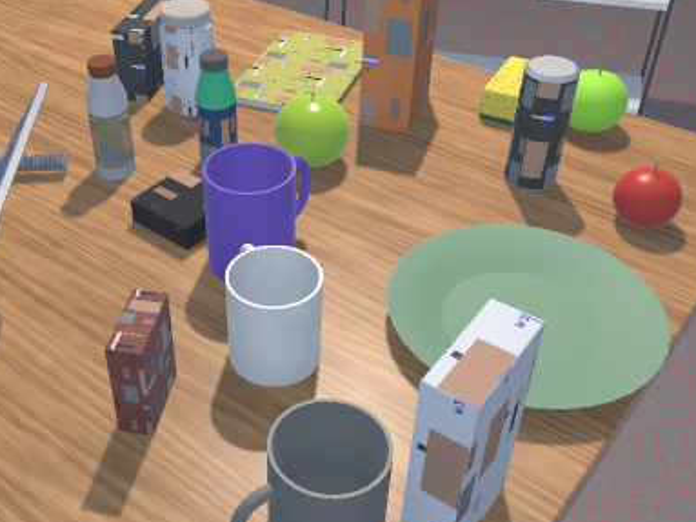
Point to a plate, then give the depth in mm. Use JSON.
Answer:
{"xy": [544, 281], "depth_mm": 849}

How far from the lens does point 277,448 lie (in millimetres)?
611

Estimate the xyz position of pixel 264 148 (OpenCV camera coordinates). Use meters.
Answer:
(-0.080, -0.106, 0.823)

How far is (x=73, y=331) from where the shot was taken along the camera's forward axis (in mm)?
768

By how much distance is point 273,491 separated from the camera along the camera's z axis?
0.568 metres

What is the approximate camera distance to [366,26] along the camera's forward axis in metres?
0.983

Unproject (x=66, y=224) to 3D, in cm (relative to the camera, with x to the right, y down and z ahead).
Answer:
(-29.4, -3.8, 88.9)

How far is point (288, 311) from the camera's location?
682mm

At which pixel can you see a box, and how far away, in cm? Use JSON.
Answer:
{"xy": [398, 40], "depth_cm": 98.2}

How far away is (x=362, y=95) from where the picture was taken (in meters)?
1.037

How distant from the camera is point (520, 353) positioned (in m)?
0.541

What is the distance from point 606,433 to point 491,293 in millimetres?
169

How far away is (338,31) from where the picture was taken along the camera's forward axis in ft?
4.132
